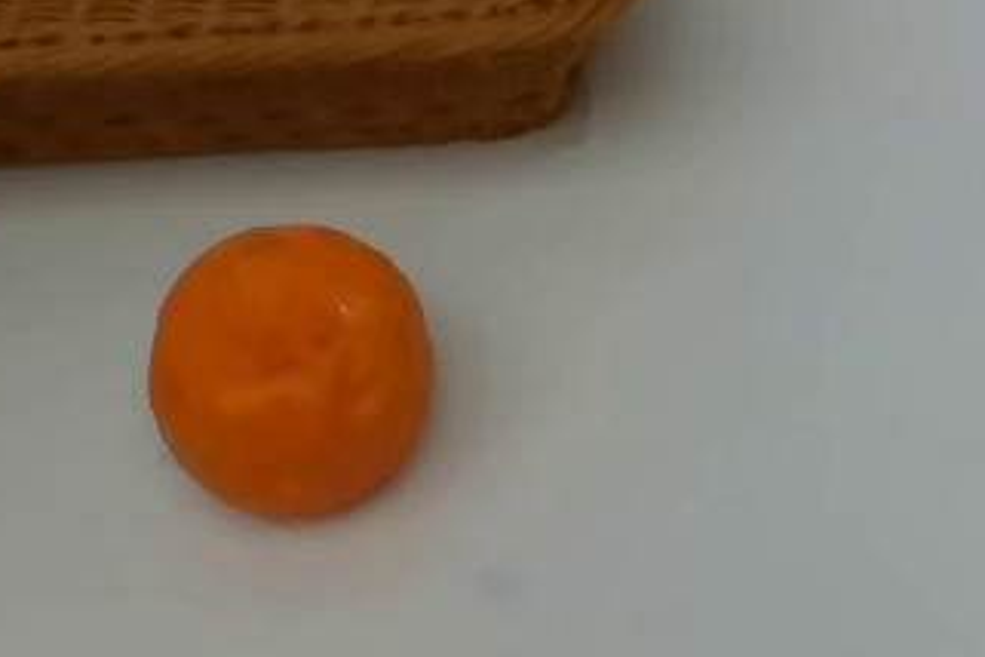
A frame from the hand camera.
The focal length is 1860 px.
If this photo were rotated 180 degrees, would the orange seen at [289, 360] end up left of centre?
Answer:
No.
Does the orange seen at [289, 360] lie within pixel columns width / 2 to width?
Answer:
No.
